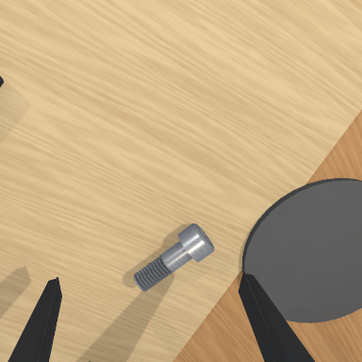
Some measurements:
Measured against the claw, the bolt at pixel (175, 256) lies right.
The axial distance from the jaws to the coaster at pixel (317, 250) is 3.8 centimetres.
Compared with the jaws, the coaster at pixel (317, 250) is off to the right.
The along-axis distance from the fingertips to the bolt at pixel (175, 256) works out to 2.9 centimetres.
